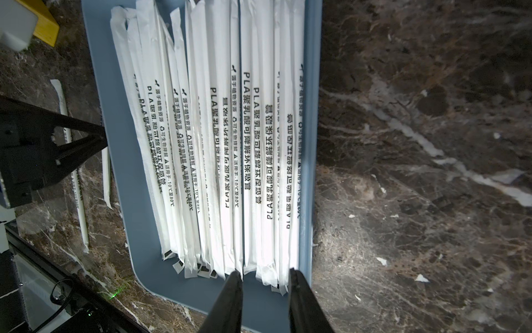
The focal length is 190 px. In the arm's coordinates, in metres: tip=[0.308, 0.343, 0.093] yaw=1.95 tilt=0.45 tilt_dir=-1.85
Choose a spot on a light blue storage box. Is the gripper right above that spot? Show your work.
Light blue storage box: at (265, 312)
Where the gripper would land: (294, 218)
Gap right in the picture: about -0.021 m
Gap up in the picture: about -0.081 m
Picture right, in the arm's axes = (cos(yaw), sin(yaw)) = (cos(1.95), sin(1.95)) = (-0.370, 0.929)
Picture up, in the arm's axes = (-sin(yaw), cos(yaw)) = (-0.929, -0.370)
Move = gap right * picture right + gap up * picture up = -0.021 * (-0.370, 0.929) + (-0.081) * (-0.929, -0.370) = (0.083, 0.010) m
Target = tip + move = (0.308, 0.343) + (0.083, 0.010) = (0.391, 0.353) m
Length of the move = sqrt(0.083^2 + 0.010^2) = 0.084 m
Lined up (within 0.02 m)? 0.084 >= 0.02, so no
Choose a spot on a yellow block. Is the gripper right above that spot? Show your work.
Yellow block: at (47, 28)
Where the gripper would land: (294, 218)
Gap right in the picture: about -0.304 m
Gap up in the picture: about 0.179 m
Picture right, in the arm's axes = (cos(yaw), sin(yaw)) = (cos(1.95), sin(1.95)) = (-0.370, 0.929)
Picture up, in the arm's axes = (-sin(yaw), cos(yaw)) = (-0.929, -0.370)
Move = gap right * picture right + gap up * picture up = -0.304 * (-0.370, 0.929) + 0.179 * (-0.929, -0.370) = (-0.054, -0.349) m
Target = tip + move = (0.308, 0.343) + (-0.054, -0.349) = (0.254, -0.006) m
Length of the move = sqrt((-0.054)^2 + (-0.349)^2) = 0.353 m
Lined up (within 0.02 m)? 0.353 >= 0.02, so no
